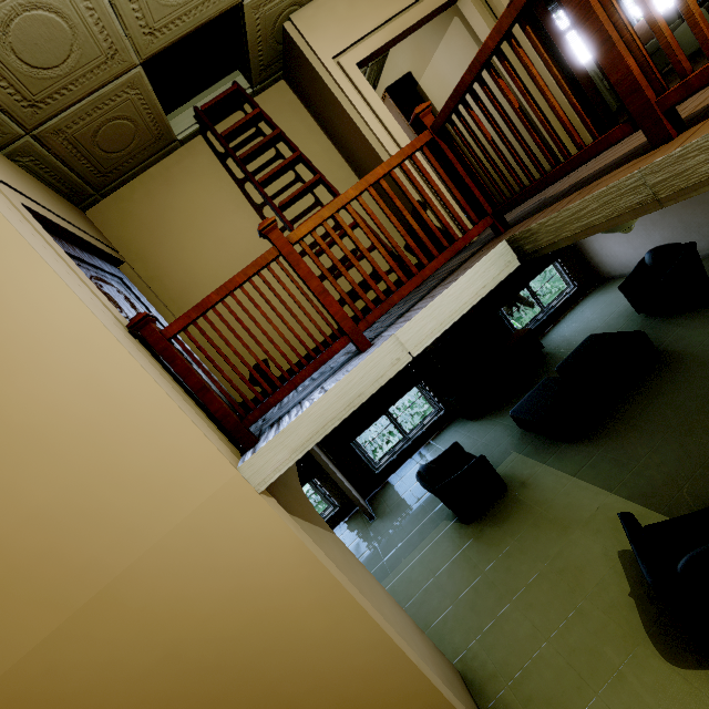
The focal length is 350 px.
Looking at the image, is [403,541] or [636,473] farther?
[403,541]

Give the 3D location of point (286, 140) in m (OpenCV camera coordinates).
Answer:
(-0.71, -2.23, 3.69)

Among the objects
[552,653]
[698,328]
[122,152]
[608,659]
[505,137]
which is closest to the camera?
[505,137]

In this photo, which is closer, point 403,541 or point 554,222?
point 554,222

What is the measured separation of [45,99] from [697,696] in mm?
5954

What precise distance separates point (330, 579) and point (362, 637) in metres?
0.43

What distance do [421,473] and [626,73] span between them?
459cm

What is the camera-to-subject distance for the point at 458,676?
3176mm

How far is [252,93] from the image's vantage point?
13.0 ft

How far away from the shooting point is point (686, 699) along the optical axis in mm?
2289

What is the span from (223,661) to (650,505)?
153 inches

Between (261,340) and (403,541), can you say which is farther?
(403,541)

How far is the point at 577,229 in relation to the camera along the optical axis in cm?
189

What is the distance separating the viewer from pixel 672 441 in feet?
12.5

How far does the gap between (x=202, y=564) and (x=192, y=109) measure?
4.31 metres

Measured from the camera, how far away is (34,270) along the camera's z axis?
185 centimetres

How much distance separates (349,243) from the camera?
4266 mm

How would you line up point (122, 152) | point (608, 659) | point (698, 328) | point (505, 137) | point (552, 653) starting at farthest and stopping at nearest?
point (698, 328) > point (122, 152) > point (552, 653) > point (608, 659) > point (505, 137)

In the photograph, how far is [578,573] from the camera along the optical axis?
3.36 metres

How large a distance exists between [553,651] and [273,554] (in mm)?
2680

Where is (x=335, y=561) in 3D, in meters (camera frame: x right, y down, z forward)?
(-0.14, 1.48, 2.54)

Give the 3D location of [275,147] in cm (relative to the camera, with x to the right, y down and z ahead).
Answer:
(-92, -239, 410)

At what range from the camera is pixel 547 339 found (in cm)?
770
